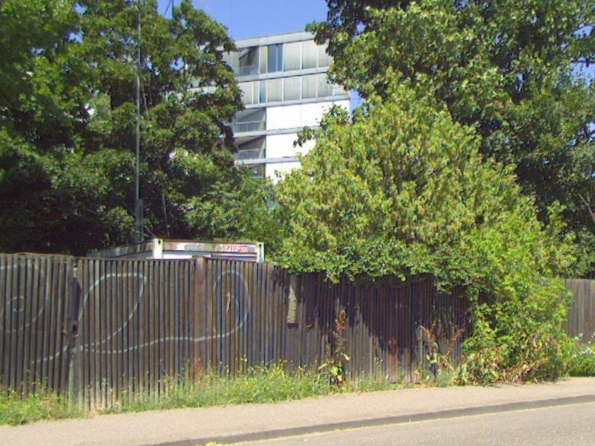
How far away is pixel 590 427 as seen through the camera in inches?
354

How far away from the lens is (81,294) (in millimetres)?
9949

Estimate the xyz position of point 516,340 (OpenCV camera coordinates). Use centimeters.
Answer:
(413, 214, 1403)

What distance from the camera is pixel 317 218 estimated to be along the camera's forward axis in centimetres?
1856

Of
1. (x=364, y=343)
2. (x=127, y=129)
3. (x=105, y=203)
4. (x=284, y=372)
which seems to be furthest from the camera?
(x=105, y=203)

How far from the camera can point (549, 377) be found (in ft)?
45.9

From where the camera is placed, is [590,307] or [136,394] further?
[590,307]

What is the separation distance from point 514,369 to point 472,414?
14.9ft

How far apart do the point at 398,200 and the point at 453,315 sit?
298 centimetres

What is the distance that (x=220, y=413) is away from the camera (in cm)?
922

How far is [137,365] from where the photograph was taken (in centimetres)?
1037

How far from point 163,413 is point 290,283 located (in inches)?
139

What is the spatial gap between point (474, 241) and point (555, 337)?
2374 mm

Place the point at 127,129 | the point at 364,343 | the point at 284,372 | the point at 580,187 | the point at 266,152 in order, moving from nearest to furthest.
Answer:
the point at 284,372, the point at 364,343, the point at 580,187, the point at 127,129, the point at 266,152

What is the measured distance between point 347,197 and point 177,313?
6.86m

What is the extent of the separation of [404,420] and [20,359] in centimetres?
494

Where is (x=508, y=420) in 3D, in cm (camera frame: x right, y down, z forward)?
(271, 245, 945)

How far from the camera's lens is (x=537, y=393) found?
11.8 m

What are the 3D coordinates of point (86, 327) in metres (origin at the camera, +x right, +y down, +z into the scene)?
(-2.84, 1.35, 9.93)

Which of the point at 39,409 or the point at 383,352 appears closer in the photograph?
the point at 39,409

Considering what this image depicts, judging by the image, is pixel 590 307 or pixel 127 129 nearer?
pixel 590 307

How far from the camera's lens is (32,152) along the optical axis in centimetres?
2722

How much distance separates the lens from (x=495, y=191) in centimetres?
1872
